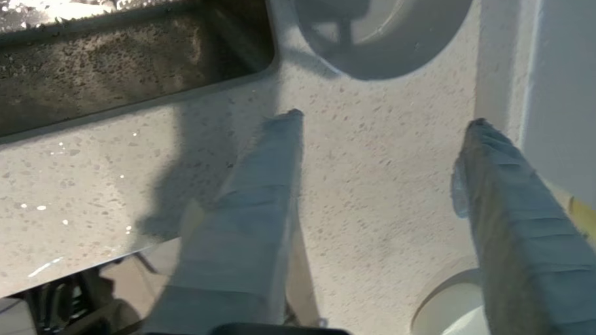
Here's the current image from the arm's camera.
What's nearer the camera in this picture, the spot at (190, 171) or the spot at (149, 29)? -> The spot at (190, 171)
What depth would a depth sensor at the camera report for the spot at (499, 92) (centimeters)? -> 34.3 centimetres
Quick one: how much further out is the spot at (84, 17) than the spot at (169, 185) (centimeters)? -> 12.0 centimetres
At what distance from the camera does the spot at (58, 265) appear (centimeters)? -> 30.4 centimetres
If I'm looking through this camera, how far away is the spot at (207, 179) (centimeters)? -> 31.1 centimetres
